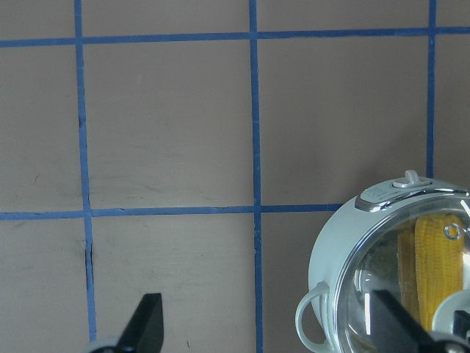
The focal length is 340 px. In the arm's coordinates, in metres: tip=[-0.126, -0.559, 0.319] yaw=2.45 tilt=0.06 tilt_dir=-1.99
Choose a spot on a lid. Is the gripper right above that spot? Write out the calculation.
Lid: pixel (413, 255)
Going straight down, the gripper lands at: (250, 208)
Error right in the image ≈ 0.196 m
Error up in the image ≈ -0.049 m
Image right, in the arm's axes = (cos(yaw), sin(yaw)) = (cos(2.45), sin(2.45)) = (-0.770, 0.638)
Image up, in the arm's axes = (-sin(yaw), cos(yaw)) = (-0.638, -0.770)
Move = error right × image right + error up × image up = 0.196 × (-0.770, 0.638) + (-0.049) × (-0.638, -0.770) = (-0.120, 0.163) m
Target = tip + move = (-0.126, -0.559) + (-0.120, 0.163) = (-0.246, -0.396) m
Length of the move = √((-0.120)² + 0.163²) = 0.202 m
Lined up (within 0.02 m)? 0.202 ≥ 0.02, so no
